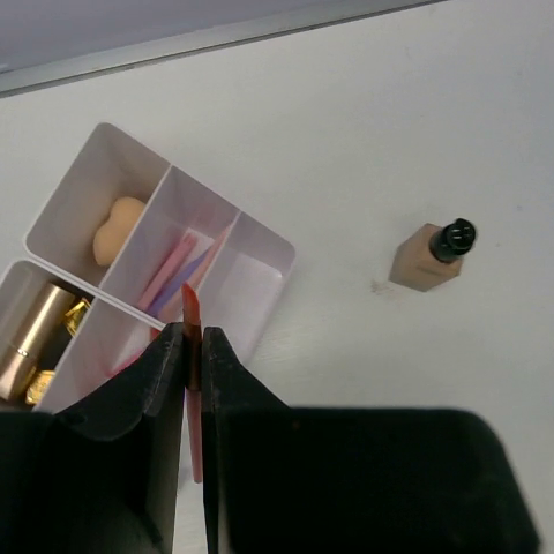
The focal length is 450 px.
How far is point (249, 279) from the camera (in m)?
0.383
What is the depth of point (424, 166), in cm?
39.5
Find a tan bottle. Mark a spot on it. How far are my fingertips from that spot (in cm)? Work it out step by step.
Where the fingertips would meet: pixel (195, 335), depth ≈ 14.9 cm
Tan bottle: pixel (428, 260), depth ≈ 31.2 cm
Forward = object depth − fingertip depth = 31.2 − 14.9 = 16.3 cm
Right of the fingertips ≈ 15.6 cm
Down from the fingertips ≈ -3.3 cm
Straight-line distance = √(forward² + right² + down²) = √(16.3² + 15.6² + (-3.3)²) = 22.8 cm
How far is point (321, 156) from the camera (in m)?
0.404
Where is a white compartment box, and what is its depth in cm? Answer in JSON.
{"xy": [241, 285], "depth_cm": 38.3}
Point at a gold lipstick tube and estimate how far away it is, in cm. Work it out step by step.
Position in the image: (53, 300)
Edges: (1, 397), (60, 287)
Size in the image = √((60 − 1)² + (397 − 287)²) = 125 px
True size ≈ 7.9 cm
Depth = focal length × true size ÷ size in the image = 450 × 7.9 ÷ 125 = 28.4 cm
